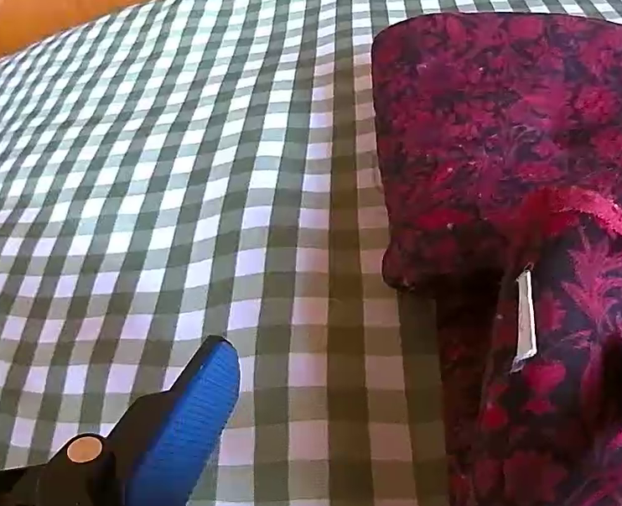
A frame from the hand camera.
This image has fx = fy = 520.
Distance of the green-and-white checked bedspread at column 94, row 190 from the lens (cm)?

~30.3 centimetres

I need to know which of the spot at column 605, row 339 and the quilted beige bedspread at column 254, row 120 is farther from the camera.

Not visible

Depth reading at the spot at column 360, row 108 (cm)?

~30.1 centimetres

